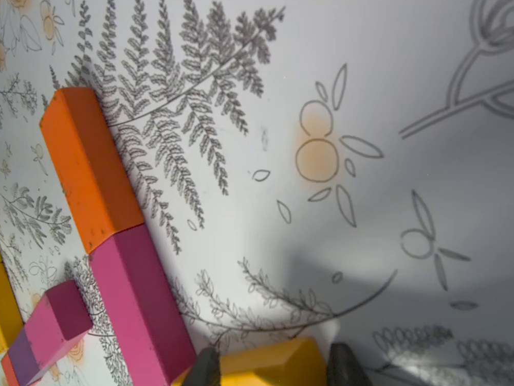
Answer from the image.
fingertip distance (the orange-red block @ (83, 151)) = 0.10 meters
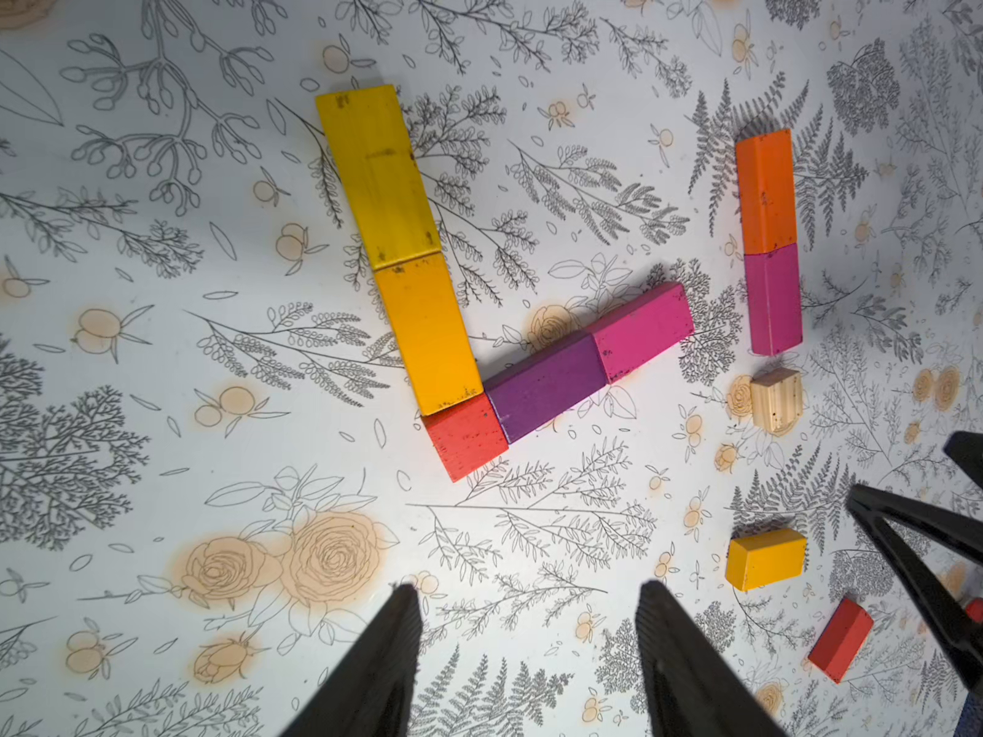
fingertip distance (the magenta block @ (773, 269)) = 0.24 meters
